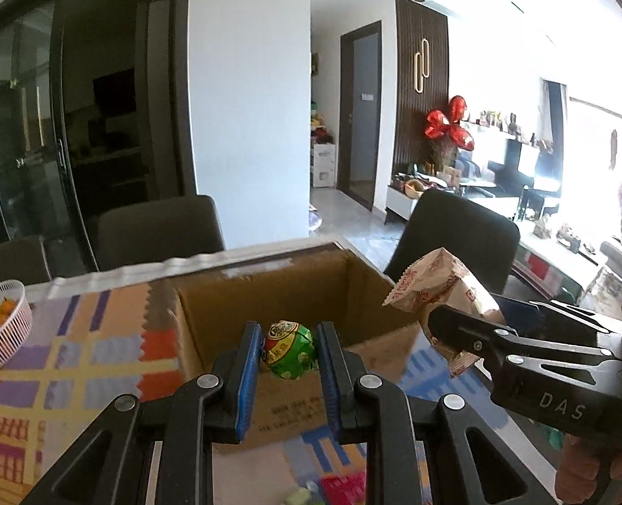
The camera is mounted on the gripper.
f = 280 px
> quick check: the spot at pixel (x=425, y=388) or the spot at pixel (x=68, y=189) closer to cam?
The spot at pixel (x=425, y=388).
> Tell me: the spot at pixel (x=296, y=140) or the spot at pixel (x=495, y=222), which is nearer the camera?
The spot at pixel (x=495, y=222).
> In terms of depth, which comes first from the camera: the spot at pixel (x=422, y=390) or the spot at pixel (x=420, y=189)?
The spot at pixel (x=422, y=390).
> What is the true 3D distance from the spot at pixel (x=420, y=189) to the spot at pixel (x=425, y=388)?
217.8 centimeters.
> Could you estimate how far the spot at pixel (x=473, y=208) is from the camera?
70.1 centimeters.
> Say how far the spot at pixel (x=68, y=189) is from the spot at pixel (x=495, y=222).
188.3 centimeters.
